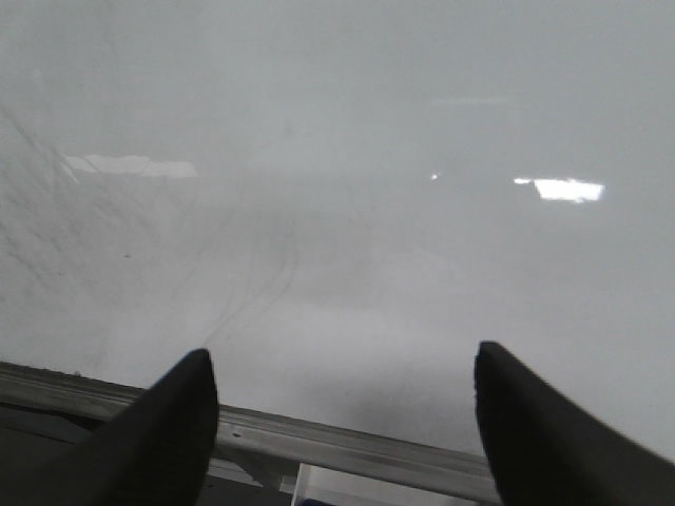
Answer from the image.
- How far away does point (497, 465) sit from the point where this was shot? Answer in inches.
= 3.8
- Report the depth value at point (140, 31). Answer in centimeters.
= 22.7
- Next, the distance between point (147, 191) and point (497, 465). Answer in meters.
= 0.201
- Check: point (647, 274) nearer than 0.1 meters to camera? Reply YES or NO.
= NO
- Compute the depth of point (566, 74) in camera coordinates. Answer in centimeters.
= 19.0
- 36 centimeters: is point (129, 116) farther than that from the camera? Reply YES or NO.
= NO
